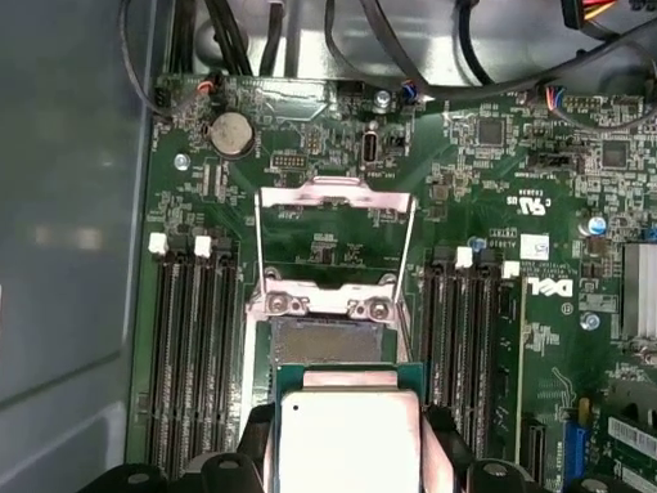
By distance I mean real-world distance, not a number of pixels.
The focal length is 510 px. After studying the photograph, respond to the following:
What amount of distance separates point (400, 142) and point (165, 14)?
135 millimetres

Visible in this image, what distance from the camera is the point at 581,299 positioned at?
24.2cm

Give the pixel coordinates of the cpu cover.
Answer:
[336,200]

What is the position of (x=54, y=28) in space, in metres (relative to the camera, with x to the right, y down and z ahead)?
(-0.085, -0.067, 0.150)

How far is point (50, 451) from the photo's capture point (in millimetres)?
173

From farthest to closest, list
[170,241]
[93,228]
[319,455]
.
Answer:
[170,241]
[93,228]
[319,455]

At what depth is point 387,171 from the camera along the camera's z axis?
0.796ft

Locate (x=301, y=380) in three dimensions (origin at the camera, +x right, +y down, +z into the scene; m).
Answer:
(-0.008, 0.040, 0.153)

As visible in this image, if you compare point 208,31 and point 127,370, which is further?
point 208,31

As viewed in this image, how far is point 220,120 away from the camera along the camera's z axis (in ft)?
0.78

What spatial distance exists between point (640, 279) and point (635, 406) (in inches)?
2.31

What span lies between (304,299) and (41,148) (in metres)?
0.12

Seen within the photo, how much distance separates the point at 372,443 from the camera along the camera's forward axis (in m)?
0.15

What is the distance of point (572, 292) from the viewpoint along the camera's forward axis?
242mm

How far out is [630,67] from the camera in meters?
0.26

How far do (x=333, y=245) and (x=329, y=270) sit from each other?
1.2 centimetres

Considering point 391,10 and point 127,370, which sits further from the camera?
point 391,10

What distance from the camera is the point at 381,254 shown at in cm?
24.1
